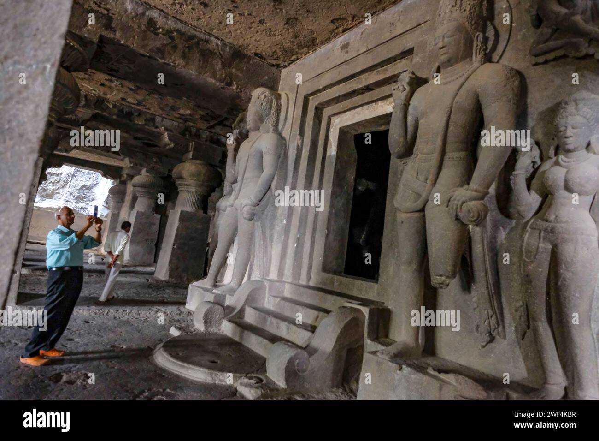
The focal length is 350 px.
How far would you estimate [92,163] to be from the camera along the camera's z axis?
12.0 m

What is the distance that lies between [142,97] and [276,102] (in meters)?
2.65

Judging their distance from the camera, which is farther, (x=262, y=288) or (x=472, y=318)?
(x=262, y=288)

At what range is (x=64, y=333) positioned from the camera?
128 inches

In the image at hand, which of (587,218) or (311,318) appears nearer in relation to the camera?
(587,218)

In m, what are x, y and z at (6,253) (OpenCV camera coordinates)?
(-0.68, 0.08, 0.82)

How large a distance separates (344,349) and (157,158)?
8112mm

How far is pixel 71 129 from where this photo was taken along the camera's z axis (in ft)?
25.3

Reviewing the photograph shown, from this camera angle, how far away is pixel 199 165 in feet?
23.8

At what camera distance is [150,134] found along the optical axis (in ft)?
25.2

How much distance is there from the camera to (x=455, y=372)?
2.05 m

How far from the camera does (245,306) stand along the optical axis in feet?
12.2

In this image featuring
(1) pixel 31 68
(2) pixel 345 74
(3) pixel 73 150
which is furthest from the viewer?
(3) pixel 73 150

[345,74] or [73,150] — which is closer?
[345,74]

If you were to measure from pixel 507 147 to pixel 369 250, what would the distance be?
3436 millimetres

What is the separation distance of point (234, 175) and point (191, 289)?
1.56m

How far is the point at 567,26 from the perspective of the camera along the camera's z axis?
2016 millimetres

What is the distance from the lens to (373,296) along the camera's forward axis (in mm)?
3037

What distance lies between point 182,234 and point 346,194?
4136 mm

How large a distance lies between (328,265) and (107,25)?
11.6ft

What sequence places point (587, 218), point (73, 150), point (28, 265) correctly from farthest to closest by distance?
point (73, 150) → point (28, 265) → point (587, 218)

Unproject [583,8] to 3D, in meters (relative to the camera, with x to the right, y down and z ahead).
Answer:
(1.58, -1.18, 1.97)

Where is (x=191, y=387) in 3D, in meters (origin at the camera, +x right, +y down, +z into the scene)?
(-0.72, 1.11, 2.36)
